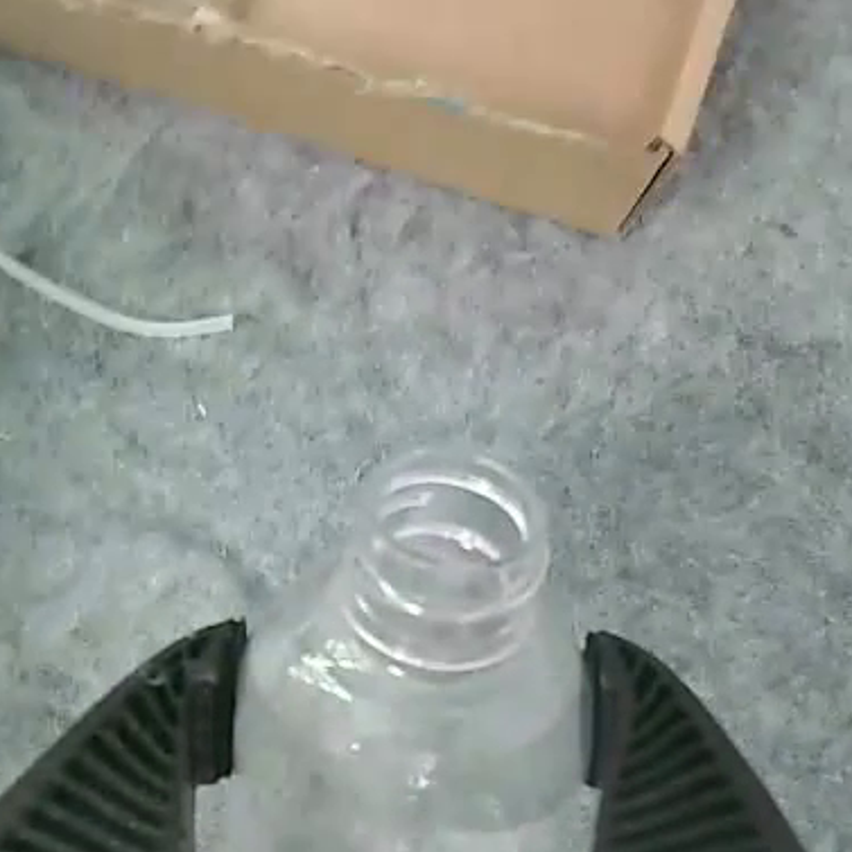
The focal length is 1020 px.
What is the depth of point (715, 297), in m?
0.220
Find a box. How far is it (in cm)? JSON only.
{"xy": [534, 82], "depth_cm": 22.1}
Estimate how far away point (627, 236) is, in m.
0.222
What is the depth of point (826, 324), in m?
0.220
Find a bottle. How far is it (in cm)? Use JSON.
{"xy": [407, 719], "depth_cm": 12.8}
